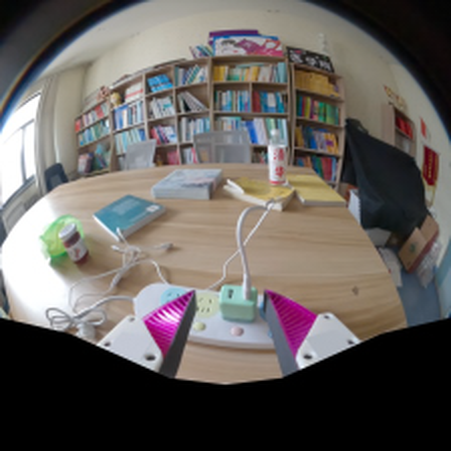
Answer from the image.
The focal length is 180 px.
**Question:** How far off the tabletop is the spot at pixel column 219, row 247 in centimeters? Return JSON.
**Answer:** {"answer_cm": 0.0}

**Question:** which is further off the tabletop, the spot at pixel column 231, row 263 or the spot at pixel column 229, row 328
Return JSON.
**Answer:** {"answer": "spot at pixel column 229, row 328"}

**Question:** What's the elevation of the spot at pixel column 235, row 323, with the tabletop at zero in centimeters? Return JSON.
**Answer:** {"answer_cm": 3.1}

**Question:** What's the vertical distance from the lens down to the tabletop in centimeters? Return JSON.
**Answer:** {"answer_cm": 23.6}

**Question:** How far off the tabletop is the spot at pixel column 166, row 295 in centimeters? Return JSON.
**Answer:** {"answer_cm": 3.1}

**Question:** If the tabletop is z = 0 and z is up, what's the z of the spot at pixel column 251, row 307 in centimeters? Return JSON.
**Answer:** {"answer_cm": 7.1}

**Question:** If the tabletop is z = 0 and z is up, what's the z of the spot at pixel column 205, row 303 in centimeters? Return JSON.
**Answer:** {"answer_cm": 3.2}

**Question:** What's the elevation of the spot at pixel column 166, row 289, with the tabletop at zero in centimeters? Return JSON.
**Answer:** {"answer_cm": 3.1}

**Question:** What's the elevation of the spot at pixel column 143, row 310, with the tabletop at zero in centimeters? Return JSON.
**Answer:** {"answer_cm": 3.2}

